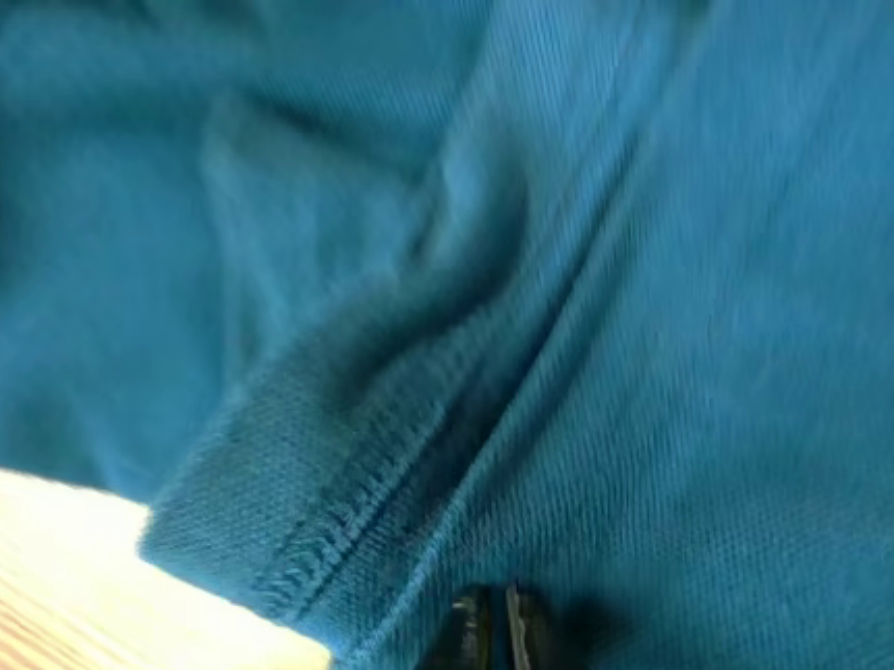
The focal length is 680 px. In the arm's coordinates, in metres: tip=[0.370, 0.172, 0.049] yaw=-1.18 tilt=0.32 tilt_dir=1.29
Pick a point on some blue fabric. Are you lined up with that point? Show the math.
Blue fabric: at (639, 303)
Spot straight below the gripper: (551, 532)
Offset right in the image ≈ 0.012 m
Offset up in the image ≈ 0.039 m
Image right, in the arm's axes = (cos(yaw), sin(yaw)) = (cos(-1.18), sin(-1.18)) = (0.381, -0.925)
Image up, in the arm's axes = (-sin(yaw), cos(yaw)) = (0.925, 0.381)
Move = offset right · image right + offset up · image up = 0.012 · (0.381, -0.925) + 0.039 · (0.925, 0.381) = (0.041, 0.004) m
New position = tip + move = (0.370, 0.172) + (0.041, 0.004) = (0.411, 0.176) m
Length of the move = √(0.041² + 0.004²) = 0.041 m
Lined up (within 0.02 m)? 0.041 ≥ 0.02, so no
